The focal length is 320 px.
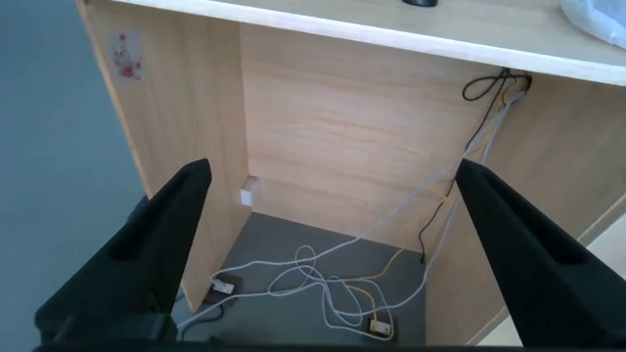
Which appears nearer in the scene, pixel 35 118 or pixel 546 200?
pixel 546 200

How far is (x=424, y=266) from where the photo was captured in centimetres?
129.7

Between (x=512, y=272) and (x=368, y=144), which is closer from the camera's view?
(x=512, y=272)

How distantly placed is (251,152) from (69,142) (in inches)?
37.39

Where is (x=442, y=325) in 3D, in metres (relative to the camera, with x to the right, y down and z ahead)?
(0.409, 0.447, 1.014)

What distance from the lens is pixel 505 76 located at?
85.4 cm

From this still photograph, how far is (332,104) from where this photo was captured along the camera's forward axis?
3.327ft

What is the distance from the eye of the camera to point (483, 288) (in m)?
0.811

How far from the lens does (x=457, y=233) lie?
1.050 metres

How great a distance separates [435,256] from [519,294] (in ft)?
3.982

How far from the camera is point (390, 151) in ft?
3.547

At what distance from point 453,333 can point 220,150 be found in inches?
33.92

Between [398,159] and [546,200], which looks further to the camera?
[398,159]

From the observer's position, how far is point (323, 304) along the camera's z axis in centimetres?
119.3

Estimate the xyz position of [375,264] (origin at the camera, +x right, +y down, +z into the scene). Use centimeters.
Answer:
(25.3, 32.9, 129.9)

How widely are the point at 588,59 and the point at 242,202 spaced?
1.130 metres

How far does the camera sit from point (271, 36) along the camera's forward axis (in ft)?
3.013
